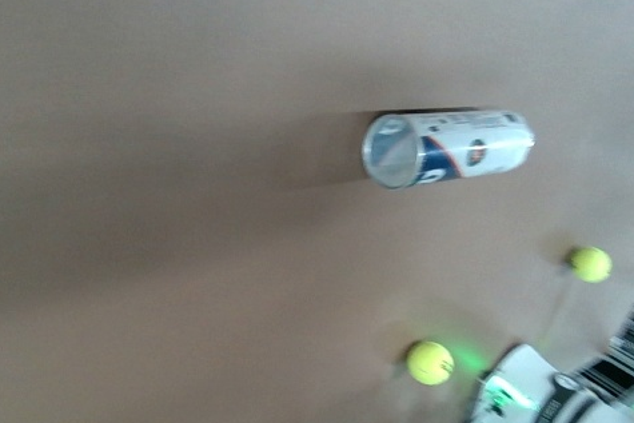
How much is the width of the can? A rough figure will do. Reply in plain English.
Answer: I'd estimate 7 centimetres.
Set the gripper width for the tennis ball at pixel (427, 360): how wide is it? A rough figure will do. Reply in plain English.
Answer: Something like 7 centimetres.
Please tell me the depth of the tennis ball at pixel (427, 360) as seen from the camera. A rough figure will do. Reply in plain English.
Answer: The depth is 79 centimetres.
Tell me how far it is between the can at pixel (410, 148) and the tennis ball at pixel (427, 360). A rough figure will do. Reply in plain English.
Answer: ~40 centimetres
